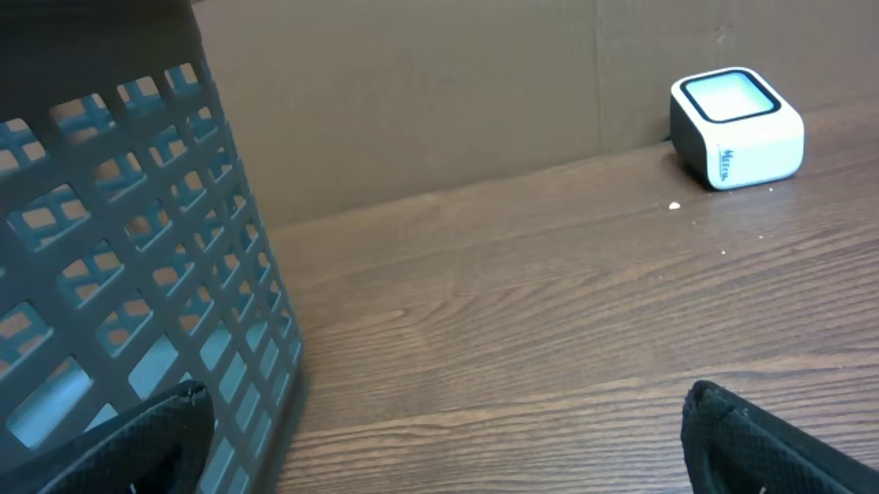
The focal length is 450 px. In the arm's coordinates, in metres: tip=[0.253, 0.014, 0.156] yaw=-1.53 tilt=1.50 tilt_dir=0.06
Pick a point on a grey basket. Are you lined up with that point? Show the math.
Grey basket: at (96, 59)
Going straight down, the gripper lands: below the image
Offset right in the image ≈ -0.115 m
Offset up in the image ≈ 0.115 m
Image right, in the arm's axes = (cos(yaw), sin(yaw)) = (cos(-1.53), sin(-1.53)) = (0.041, -0.999)
Image up, in the arm's axes = (-sin(yaw), cos(yaw)) = (0.999, 0.041)
Move = offset right * image right + offset up * image up = -0.115 * (0.041, -0.999) + 0.115 * (0.999, 0.041) = (0.110, 0.120) m
Goal = tip + move = (0.253, 0.014) + (0.110, 0.120) = (0.363, 0.134) m
Length of the move = sqrt(0.110^2 + 0.120^2) = 0.163 m
Lined up (within 0.02 m)? 0.163 >= 0.02, so no
